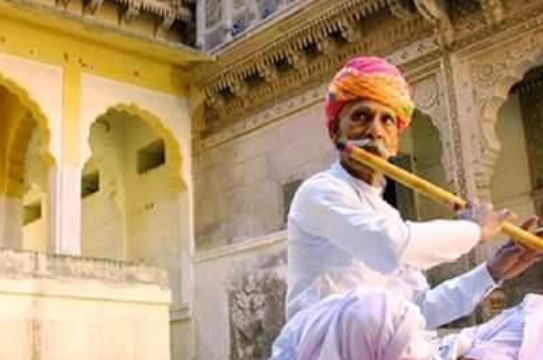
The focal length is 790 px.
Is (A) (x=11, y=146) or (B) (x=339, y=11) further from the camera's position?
(A) (x=11, y=146)

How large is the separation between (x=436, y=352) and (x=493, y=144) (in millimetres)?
7639

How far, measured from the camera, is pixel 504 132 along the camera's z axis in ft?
36.1

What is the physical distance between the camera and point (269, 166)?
1199 centimetres

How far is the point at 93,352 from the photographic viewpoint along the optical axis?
6.94m

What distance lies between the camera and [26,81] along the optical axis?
11281mm

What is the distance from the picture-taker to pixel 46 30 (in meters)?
11.6

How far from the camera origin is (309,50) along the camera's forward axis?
11.5 meters

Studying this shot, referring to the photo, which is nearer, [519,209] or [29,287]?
[29,287]

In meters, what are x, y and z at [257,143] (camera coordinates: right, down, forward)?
(-0.23, -0.57, 12.30)

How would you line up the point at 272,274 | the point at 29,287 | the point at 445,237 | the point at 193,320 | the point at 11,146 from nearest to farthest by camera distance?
the point at 445,237
the point at 29,287
the point at 272,274
the point at 193,320
the point at 11,146

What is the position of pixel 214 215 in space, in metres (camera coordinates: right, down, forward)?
(-0.93, 0.57, 12.64)

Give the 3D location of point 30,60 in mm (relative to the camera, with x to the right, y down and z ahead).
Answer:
(-3566, -1781, 11409)

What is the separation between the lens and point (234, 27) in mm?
12479

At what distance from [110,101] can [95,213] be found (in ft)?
12.4

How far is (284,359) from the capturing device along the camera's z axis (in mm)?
2205

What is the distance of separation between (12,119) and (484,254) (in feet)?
28.3

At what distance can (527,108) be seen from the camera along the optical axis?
10904mm

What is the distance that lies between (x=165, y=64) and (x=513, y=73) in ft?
19.2

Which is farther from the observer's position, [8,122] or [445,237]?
[8,122]

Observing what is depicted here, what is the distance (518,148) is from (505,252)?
892cm

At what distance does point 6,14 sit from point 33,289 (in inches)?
229

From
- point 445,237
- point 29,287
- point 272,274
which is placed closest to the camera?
point 445,237
